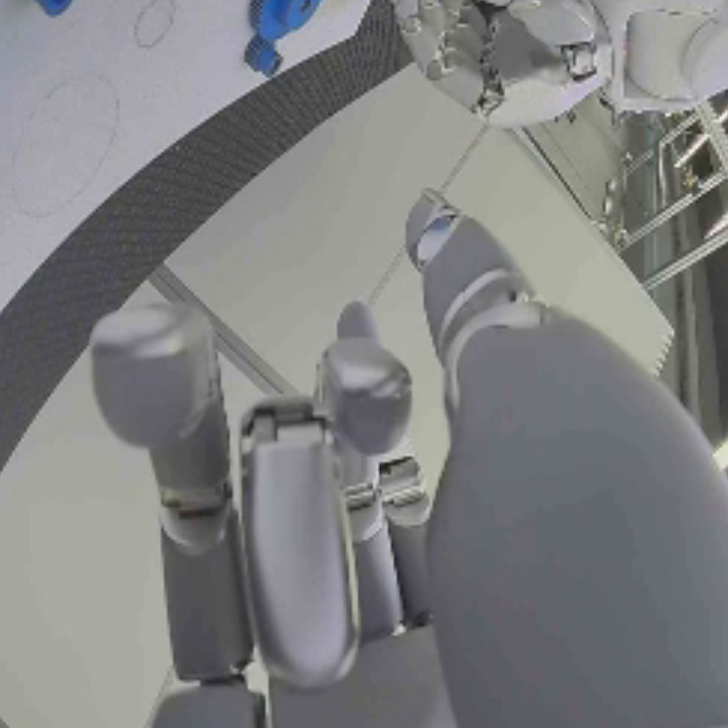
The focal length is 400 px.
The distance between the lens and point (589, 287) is 1108 millimetres.
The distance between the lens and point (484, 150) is 1070 millimetres.
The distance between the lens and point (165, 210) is 315 millimetres.
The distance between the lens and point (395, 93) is 1047 millimetres.
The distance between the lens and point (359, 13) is 350 millimetres.
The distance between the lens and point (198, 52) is 214 millimetres.
